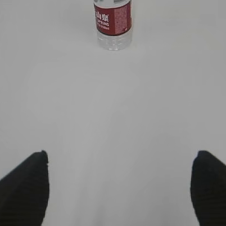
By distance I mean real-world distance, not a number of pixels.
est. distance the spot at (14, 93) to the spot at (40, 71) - 2.2 inches.
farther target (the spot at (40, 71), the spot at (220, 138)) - The spot at (40, 71).
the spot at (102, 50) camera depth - 19.4 inches.
